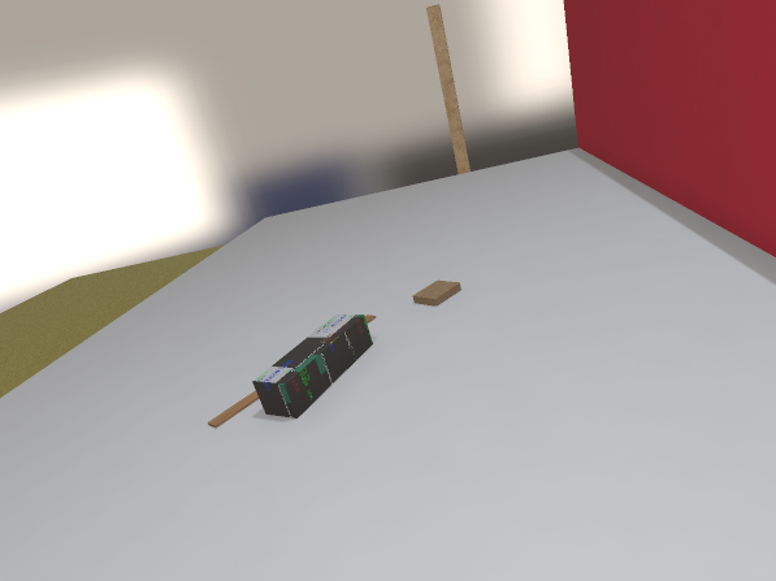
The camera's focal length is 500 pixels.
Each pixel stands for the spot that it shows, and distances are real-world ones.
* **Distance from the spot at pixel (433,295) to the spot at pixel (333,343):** 18.8 cm
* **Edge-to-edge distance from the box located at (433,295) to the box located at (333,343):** 11.3 cm
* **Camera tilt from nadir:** 70 degrees
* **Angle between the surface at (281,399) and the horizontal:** 90 degrees
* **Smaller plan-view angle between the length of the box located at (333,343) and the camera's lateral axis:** 60 degrees
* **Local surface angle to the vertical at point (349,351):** 0 degrees
